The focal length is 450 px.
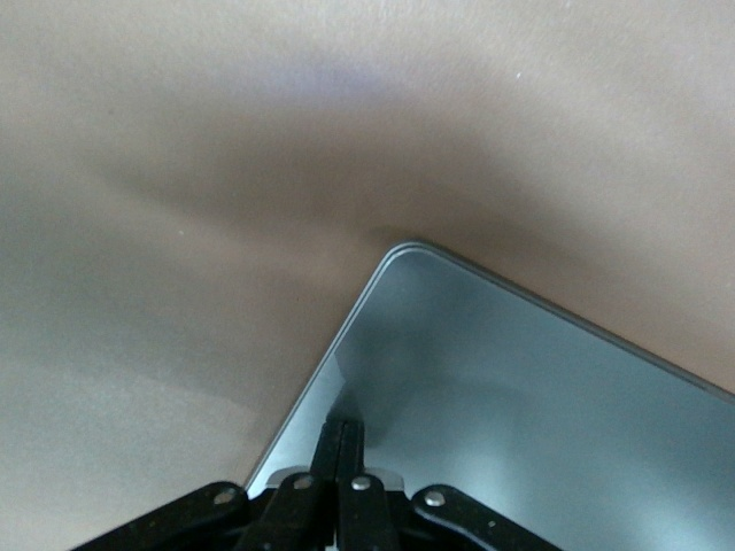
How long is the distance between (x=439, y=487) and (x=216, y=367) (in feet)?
0.28

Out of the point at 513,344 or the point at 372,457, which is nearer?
the point at 513,344

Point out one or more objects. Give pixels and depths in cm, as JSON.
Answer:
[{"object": "lid", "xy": [517, 402], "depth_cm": 16.0}]

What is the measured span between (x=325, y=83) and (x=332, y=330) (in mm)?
76

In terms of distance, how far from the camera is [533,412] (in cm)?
16.2

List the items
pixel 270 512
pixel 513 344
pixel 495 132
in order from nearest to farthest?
pixel 270 512
pixel 495 132
pixel 513 344

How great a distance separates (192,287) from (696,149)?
0.503ft

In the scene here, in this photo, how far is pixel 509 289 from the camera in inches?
5.57

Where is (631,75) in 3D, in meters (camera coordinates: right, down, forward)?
(0.067, -0.053, 0.113)

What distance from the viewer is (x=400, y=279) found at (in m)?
0.14

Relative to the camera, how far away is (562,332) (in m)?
0.15

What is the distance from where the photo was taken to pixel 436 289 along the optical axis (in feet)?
0.45

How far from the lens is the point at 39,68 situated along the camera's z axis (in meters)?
0.11

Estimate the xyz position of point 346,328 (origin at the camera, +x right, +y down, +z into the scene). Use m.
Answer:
(-0.008, 0.016, 0.145)

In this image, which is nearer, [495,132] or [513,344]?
[495,132]

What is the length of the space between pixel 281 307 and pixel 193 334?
0.107 feet

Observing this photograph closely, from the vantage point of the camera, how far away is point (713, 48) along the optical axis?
4.38 inches

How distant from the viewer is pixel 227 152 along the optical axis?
12.1 centimetres
